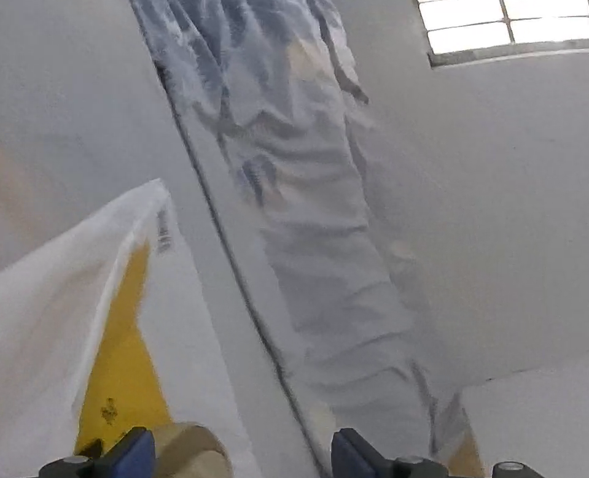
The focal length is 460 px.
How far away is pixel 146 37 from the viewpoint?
46.2cm

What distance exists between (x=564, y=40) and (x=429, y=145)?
0.65m

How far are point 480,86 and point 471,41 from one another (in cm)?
18.9

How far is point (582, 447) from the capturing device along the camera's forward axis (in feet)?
3.94

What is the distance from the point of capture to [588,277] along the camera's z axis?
146.8cm

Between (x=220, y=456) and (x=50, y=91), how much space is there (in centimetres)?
26.5

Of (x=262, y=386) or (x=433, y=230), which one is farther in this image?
(x=433, y=230)

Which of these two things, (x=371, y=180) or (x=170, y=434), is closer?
(x=170, y=434)

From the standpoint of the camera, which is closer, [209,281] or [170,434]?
[170,434]

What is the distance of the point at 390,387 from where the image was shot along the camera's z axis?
96.8 cm

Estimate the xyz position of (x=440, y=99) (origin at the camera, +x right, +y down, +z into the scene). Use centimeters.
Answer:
(43.7, -43.0, 129.4)

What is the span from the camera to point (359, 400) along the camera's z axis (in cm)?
91.1

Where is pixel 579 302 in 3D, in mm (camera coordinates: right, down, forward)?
(1097, 187, 1505)

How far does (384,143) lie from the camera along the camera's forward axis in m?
1.34

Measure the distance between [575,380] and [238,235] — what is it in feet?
5.04

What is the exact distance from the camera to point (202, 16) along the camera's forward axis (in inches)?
24.51

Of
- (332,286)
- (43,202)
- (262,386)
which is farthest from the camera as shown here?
(332,286)

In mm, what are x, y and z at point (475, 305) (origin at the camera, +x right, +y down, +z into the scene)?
(642, 213, 1523)

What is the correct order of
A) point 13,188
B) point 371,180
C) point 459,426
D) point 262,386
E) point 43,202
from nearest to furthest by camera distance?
1. point 13,188
2. point 43,202
3. point 262,386
4. point 371,180
5. point 459,426

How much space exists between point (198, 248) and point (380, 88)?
3.275 feet

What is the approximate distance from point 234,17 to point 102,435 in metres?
0.68

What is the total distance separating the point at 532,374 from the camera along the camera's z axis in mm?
1583

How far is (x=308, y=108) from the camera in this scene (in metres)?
0.81
